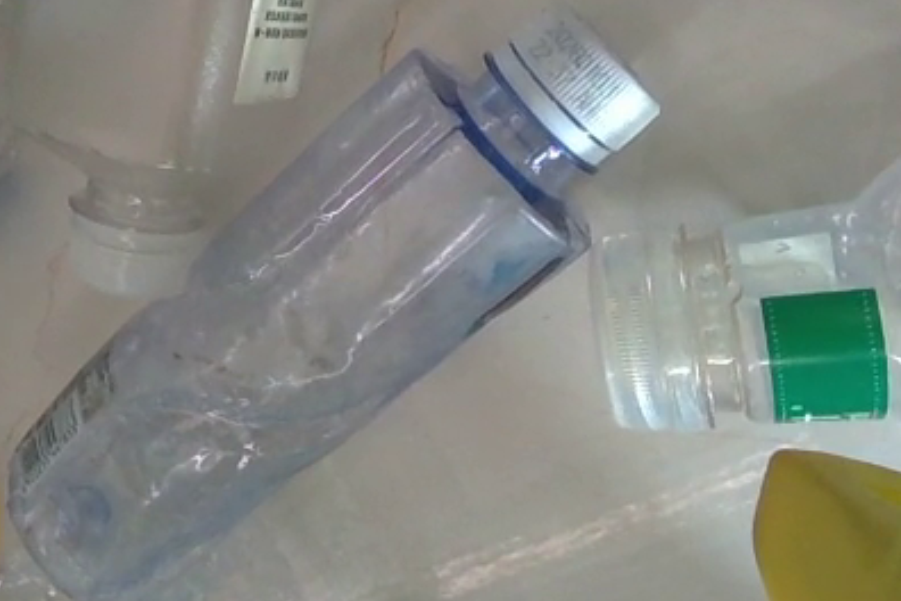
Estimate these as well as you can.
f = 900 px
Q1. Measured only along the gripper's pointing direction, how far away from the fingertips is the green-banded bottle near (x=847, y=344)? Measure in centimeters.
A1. 5.6 cm

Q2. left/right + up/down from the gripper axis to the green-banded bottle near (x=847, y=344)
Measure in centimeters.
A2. 8.2 cm right, then 2.4 cm down

